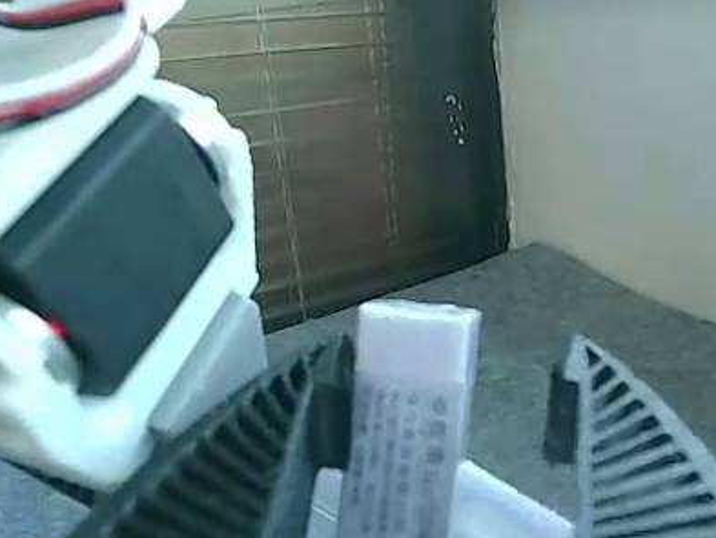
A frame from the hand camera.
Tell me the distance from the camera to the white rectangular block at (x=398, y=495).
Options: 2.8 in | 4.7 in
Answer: 4.7 in
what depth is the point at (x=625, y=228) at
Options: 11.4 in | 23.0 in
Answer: 23.0 in
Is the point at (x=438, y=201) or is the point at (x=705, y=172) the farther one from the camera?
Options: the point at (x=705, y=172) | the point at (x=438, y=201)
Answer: the point at (x=438, y=201)
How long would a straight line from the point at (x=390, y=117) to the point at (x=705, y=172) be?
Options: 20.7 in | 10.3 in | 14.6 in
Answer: 10.3 in
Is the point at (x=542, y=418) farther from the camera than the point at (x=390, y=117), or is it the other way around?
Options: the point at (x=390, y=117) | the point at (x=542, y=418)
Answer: the point at (x=390, y=117)
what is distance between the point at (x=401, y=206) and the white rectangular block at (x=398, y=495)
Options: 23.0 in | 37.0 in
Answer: 23.0 in
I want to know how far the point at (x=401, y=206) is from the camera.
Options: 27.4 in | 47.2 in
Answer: 27.4 in
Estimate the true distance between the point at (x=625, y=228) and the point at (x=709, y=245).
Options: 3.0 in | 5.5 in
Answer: 3.0 in
